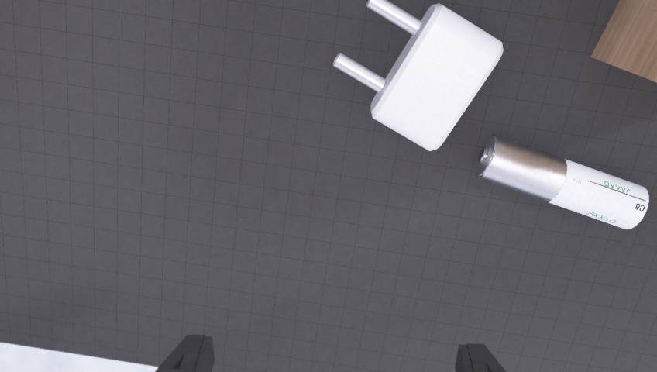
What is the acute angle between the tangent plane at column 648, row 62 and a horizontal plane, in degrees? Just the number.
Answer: 90
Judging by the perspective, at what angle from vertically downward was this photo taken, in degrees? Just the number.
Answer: 21
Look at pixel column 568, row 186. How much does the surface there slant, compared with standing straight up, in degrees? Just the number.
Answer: 81
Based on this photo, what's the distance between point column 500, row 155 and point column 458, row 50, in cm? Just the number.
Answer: 3.5
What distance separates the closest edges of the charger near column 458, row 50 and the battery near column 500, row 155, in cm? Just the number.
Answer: 1.4
